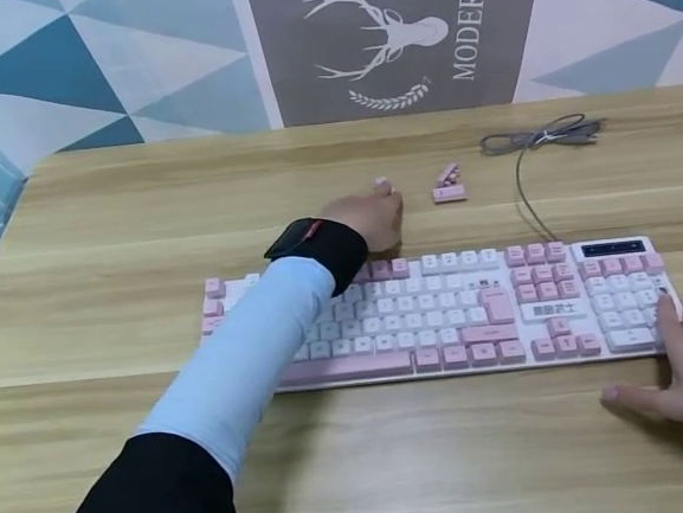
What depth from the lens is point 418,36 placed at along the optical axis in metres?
0.59

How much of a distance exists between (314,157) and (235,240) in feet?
0.52

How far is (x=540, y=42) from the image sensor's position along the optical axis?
0.60m

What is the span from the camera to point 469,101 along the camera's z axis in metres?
0.68

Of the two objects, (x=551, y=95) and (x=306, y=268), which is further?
(x=551, y=95)

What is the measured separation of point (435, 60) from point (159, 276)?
40.9 cm

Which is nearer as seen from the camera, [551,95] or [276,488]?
[276,488]

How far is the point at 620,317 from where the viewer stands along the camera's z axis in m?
0.47

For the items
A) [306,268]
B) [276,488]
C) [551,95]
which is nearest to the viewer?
[306,268]

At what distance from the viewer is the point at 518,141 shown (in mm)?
634

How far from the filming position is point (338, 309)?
50.8 centimetres

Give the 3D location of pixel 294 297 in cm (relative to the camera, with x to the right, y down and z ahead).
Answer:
(-3.2, 3.1, 38.1)

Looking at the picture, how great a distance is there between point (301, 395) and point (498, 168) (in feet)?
1.16

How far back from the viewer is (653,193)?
557 millimetres

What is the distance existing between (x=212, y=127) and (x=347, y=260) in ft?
1.28

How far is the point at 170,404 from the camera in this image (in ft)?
1.06

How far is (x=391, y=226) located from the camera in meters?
0.51

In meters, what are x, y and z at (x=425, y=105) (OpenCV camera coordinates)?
(0.107, -0.214, 0.684)

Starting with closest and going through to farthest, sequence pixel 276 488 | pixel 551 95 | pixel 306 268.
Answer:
1. pixel 306 268
2. pixel 276 488
3. pixel 551 95

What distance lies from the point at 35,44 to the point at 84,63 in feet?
0.17

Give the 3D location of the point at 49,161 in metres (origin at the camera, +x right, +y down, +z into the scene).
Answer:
(-0.378, -0.138, 0.721)

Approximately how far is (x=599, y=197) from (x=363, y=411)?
0.34 meters
